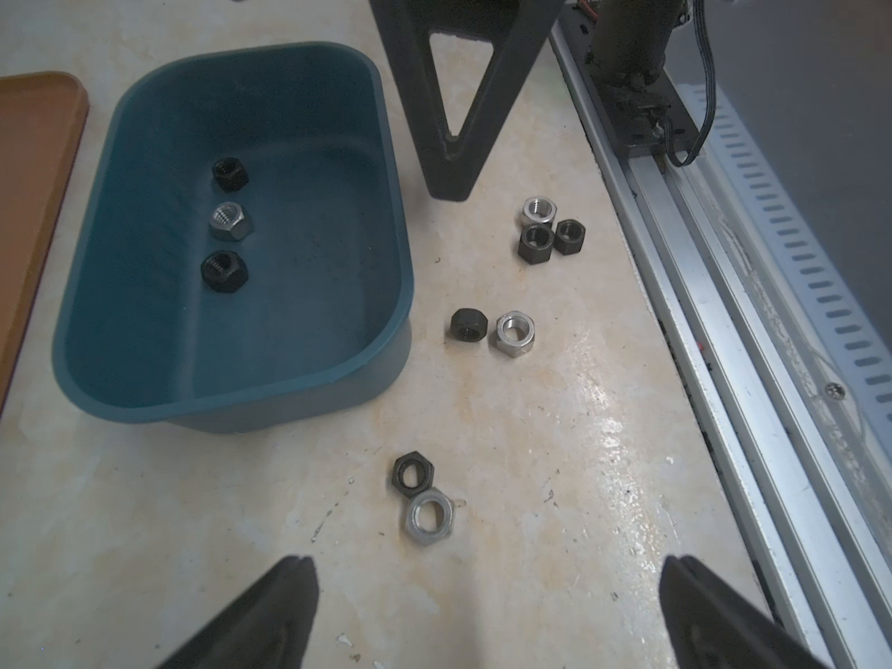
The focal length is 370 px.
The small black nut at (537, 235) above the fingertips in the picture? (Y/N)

Y

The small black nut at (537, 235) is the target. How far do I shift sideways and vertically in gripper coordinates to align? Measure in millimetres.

43 mm right / 38 mm up

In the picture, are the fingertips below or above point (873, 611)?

above

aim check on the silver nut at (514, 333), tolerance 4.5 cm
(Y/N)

Y

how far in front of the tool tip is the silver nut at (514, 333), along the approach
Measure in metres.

0.159 m

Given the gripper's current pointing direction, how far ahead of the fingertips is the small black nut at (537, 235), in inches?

8.3 in

